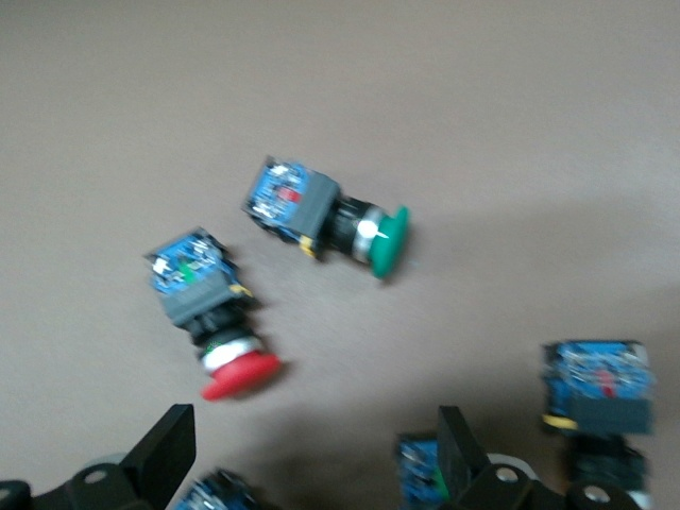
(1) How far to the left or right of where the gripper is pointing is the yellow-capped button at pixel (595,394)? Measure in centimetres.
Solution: Right 11.9 cm
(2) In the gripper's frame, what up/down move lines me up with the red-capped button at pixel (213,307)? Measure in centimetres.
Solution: Up 3.7 cm
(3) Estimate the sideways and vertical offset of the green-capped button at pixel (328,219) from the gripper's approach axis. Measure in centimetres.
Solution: Right 0.3 cm, up 7.8 cm
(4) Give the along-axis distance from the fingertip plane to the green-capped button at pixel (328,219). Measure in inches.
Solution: 1.8 in
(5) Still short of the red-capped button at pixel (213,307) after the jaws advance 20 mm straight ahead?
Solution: Yes
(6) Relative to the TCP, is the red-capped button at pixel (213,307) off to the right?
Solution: No
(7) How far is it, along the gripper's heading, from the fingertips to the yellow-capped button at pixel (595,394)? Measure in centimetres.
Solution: 1.1 cm
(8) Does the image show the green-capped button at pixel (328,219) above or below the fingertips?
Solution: Above
